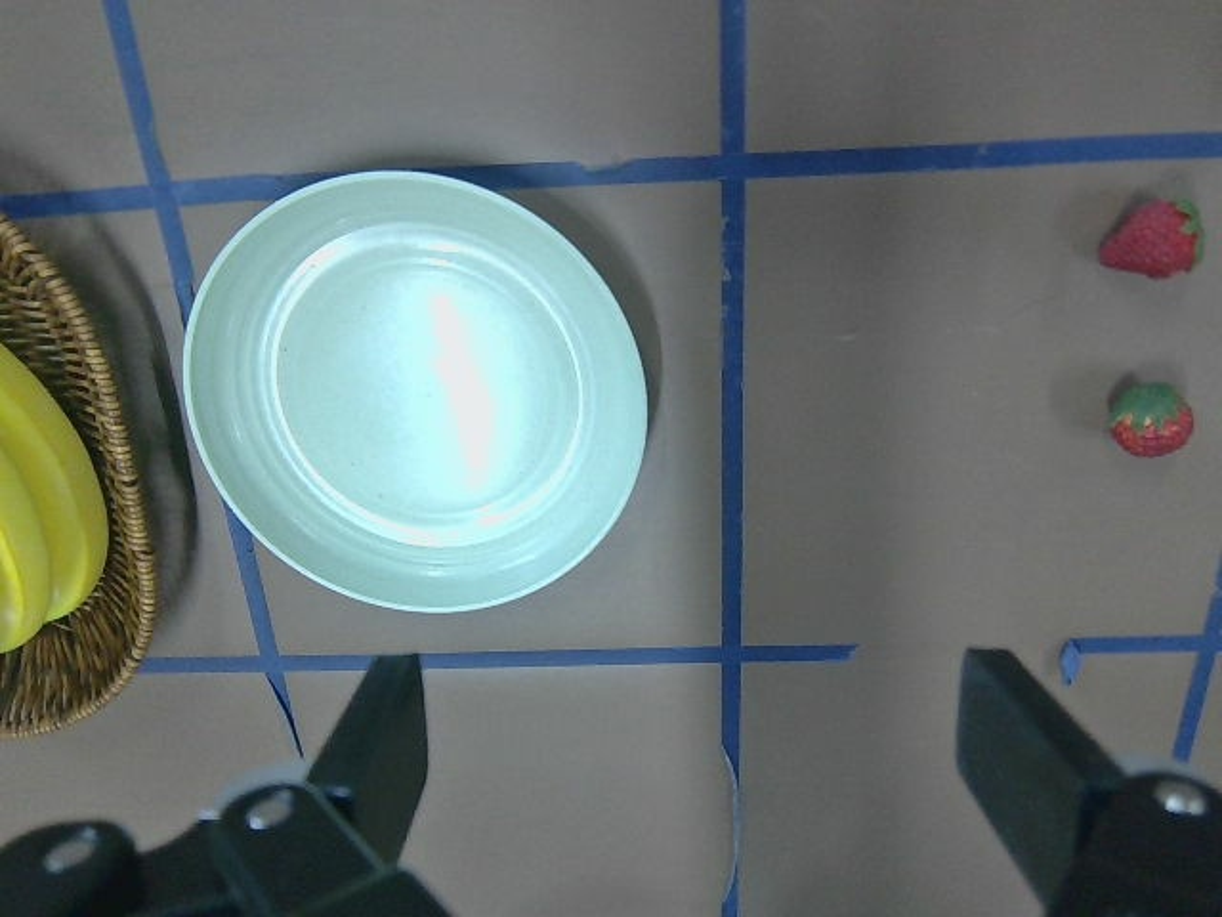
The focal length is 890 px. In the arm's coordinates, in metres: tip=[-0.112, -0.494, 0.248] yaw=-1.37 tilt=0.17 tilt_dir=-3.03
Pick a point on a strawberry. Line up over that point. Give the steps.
Strawberry: pixel (1152, 415)
Spot straight below the gripper: (672, 339)
Offset right in the image ≈ 0.200 m
Offset up in the image ≈ -0.030 m
Image right, in the arm's axes = (cos(yaw), sin(yaw)) = (cos(-1.37), sin(-1.37)) = (0.199, -0.980)
Image up, in the arm's axes = (-sin(yaw), cos(yaw)) = (0.980, 0.199)
Move = offset right * image right + offset up * image up = 0.200 * (0.199, -0.980) + (-0.030) * (0.980, 0.199) = (0.010, -0.202) m
Target = tip + move = (-0.112, -0.494) + (0.010, -0.202) = (-0.102, -0.696) m
Distance to move = sqrt(0.010^2 + (-0.202)^2) = 0.202 m
Lined up before the move (within 0.02 m)? 0.202 >= 0.02, so no
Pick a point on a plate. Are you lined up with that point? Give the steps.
Plate: pixel (413, 373)
Spot straight below the gripper: (672, 339)
Offset right in the image ≈ -0.113 m
Offset up in the image ≈ -0.013 m
Image right, in the arm's axes = (cos(yaw), sin(yaw)) = (cos(-1.37), sin(-1.37)) = (0.199, -0.980)
Image up, in the arm's axes = (-sin(yaw), cos(yaw)) = (0.980, 0.199)
Move = offset right * image right + offset up * image up = -0.113 * (0.199, -0.980) + (-0.013) * (0.980, 0.199) = (-0.035, 0.108) m
Target = tip + move = (-0.112, -0.494) + (-0.035, 0.108) = (-0.147, -0.386) m
Distance to move = sqrt((-0.035)^2 + 0.108^2) = 0.114 m
Lined up (within 0.02 m)? 0.114 >= 0.02, so no
